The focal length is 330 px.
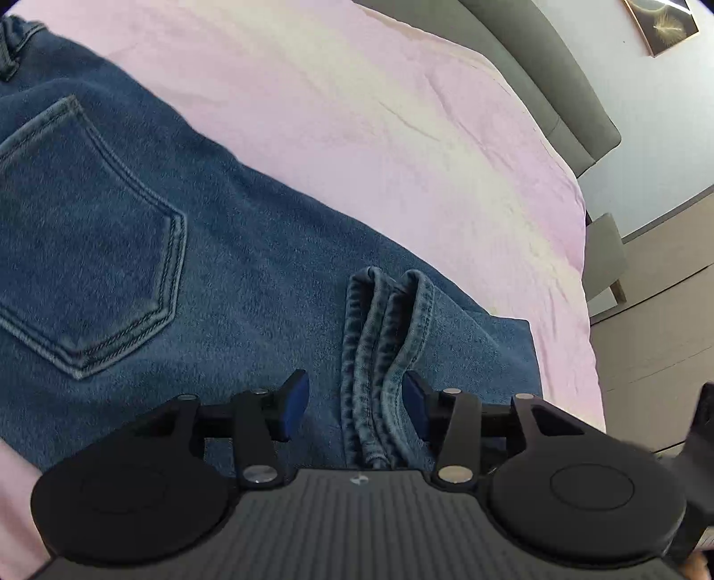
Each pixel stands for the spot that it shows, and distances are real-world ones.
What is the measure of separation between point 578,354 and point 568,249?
1.213 feet

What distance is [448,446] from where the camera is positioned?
0.232 feet

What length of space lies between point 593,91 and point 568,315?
3.170 ft

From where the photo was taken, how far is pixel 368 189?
1.110ft

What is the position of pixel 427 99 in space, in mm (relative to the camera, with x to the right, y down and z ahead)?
(134, -394, 575)

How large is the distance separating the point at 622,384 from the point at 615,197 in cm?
96.5

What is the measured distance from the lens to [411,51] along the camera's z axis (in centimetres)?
63.7

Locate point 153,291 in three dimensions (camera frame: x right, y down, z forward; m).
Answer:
(-0.109, -0.002, 0.151)

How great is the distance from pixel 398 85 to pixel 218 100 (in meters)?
0.386

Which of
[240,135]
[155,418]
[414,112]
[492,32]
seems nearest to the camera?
[155,418]

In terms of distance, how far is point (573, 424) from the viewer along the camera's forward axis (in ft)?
0.234

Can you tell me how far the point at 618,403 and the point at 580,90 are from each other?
1.443 m

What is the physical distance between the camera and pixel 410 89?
54.2 cm

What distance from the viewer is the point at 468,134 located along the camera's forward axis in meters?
0.644

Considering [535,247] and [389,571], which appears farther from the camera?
[535,247]

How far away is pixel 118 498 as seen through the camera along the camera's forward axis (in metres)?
0.044

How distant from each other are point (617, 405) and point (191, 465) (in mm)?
1838

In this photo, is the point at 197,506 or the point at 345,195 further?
the point at 345,195

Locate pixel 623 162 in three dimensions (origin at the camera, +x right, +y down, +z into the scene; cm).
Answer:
(126.7, -64.1, 112.4)

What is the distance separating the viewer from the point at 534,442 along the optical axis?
6.7 centimetres

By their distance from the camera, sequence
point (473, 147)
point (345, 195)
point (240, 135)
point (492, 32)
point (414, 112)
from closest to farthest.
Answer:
point (240, 135) → point (345, 195) → point (414, 112) → point (473, 147) → point (492, 32)

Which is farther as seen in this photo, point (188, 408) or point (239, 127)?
point (239, 127)

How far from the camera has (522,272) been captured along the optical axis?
56.5 cm
